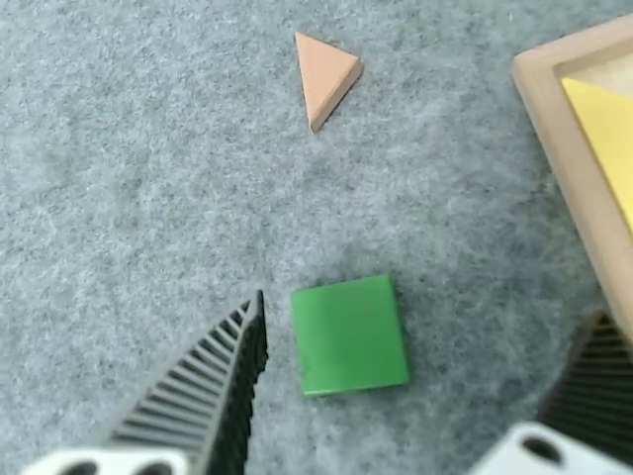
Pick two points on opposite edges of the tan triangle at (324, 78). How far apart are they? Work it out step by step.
Physical size ~ 2.4 cm
Edge pixels: (301, 82), (360, 73)
Apparent size = sqrt((360 - 301)**2 + (82 - 73)**2) = 60 px
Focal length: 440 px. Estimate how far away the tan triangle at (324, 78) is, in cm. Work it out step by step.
Depth = focal length * physical size / apparent size = 440 * 2.4 / 60 = 17.6 cm
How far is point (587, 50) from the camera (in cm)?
14.2
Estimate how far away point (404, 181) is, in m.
0.162
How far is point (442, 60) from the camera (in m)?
0.171
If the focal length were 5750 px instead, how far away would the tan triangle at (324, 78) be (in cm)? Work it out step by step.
Depth = focal length * physical size / apparent size = 5750 * 2.4 / 60 = 230.0 cm
